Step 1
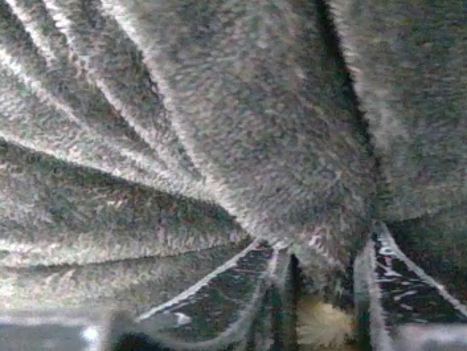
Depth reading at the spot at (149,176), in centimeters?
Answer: 14.9
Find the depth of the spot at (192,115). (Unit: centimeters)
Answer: 12.5
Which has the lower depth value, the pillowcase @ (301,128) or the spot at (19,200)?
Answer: pillowcase @ (301,128)
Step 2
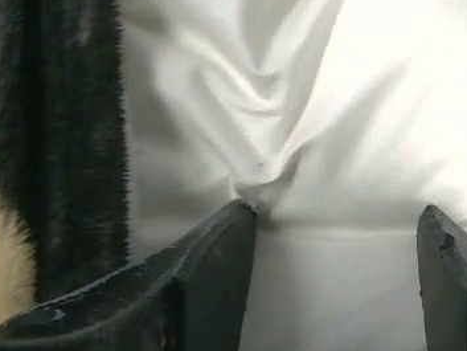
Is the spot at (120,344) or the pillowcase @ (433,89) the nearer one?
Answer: spot at (120,344)
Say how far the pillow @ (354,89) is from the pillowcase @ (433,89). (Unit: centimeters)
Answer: 2.1
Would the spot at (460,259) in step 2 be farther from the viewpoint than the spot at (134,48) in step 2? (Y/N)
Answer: N
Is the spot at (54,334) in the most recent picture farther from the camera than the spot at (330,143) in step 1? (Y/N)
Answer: N
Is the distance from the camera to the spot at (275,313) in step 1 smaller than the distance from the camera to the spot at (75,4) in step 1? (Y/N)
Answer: Y
